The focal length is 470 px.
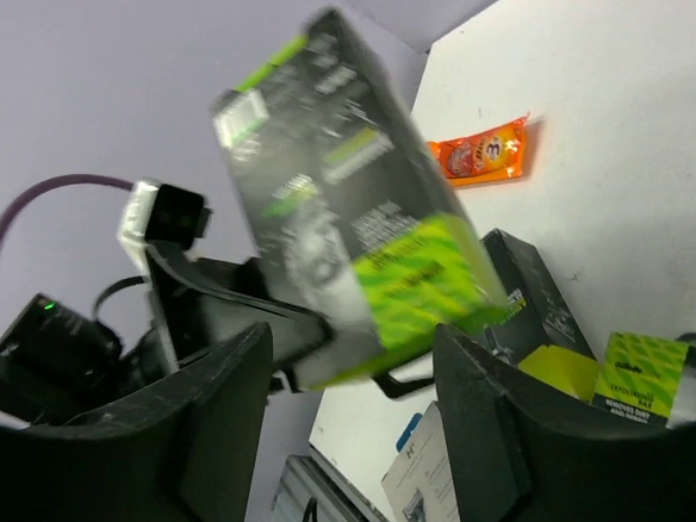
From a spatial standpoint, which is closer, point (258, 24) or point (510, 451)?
point (510, 451)

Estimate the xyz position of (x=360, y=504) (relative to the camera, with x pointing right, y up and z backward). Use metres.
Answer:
(0.015, -0.295, -0.561)

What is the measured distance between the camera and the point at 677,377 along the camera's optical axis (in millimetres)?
256

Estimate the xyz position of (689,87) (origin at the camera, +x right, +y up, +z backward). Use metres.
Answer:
(0.273, 0.139, -0.371)

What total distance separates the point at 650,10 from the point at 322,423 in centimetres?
63.9

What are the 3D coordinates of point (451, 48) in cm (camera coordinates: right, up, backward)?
(16.6, 34.2, -75.3)

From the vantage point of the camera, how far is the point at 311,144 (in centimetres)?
23.9

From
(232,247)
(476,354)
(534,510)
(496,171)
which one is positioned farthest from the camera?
(232,247)

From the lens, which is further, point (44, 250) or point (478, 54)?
point (478, 54)

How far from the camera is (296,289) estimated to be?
23.2cm

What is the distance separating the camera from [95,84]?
627 mm

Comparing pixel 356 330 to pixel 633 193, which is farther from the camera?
pixel 633 193

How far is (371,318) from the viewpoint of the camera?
21.0 cm

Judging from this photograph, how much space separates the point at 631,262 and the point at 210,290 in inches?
12.48

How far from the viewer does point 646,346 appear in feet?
0.908

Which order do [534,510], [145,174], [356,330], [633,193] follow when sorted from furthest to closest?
[145,174], [633,193], [356,330], [534,510]

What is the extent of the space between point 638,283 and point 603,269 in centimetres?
3.3

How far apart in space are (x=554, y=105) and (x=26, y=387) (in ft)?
1.734

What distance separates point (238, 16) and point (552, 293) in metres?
0.611

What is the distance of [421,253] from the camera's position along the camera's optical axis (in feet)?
0.665

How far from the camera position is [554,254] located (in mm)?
432

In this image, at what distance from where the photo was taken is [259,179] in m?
0.254

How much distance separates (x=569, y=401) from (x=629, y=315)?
1.049 feet
